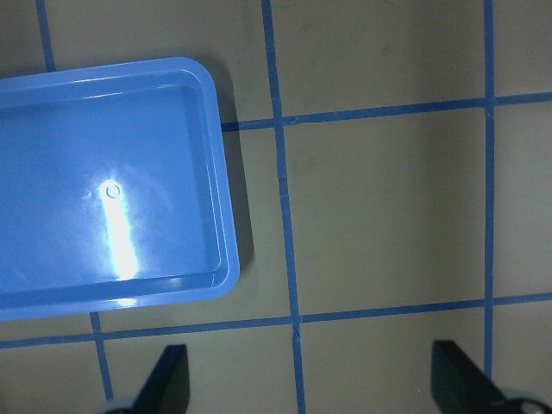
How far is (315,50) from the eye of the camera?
43.8 centimetres

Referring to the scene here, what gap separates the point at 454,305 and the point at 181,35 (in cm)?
45.1

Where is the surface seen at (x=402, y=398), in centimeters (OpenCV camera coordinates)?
(15.7, 25.2, 51.7)

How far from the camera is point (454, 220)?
18.65 inches

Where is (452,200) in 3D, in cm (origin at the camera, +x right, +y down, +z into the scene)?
(20.2, -0.4, 46.9)

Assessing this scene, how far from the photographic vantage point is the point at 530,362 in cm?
50.9

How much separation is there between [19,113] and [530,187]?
0.594 m

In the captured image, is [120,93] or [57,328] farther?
[57,328]

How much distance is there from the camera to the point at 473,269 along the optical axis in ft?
1.591

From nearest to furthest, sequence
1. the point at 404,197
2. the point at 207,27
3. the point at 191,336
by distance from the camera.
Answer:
1. the point at 207,27
2. the point at 404,197
3. the point at 191,336

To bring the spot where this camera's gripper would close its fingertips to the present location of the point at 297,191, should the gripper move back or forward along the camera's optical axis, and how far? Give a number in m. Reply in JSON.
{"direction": "forward", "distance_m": 0.307}

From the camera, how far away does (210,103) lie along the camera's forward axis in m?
0.420

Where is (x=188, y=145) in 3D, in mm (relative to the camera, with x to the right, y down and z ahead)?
(-106, -67, 454)

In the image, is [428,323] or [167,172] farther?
[428,323]

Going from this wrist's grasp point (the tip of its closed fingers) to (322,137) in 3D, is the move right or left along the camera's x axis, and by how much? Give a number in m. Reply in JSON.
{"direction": "right", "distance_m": 0.036}

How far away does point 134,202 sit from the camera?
466 millimetres

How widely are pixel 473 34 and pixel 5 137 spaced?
0.536 meters

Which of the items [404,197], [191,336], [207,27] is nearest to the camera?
[207,27]

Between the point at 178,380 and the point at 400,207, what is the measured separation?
1.268 ft

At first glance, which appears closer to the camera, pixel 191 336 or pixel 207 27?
pixel 207 27

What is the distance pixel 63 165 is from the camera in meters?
0.457

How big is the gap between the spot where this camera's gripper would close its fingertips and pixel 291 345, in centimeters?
36.2

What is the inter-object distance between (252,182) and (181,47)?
0.547 feet

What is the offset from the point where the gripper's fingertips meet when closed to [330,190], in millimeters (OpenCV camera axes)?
(47, -76, 307)

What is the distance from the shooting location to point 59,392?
20.15 inches

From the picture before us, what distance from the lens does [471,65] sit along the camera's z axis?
0.442 meters

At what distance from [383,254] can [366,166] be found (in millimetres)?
109
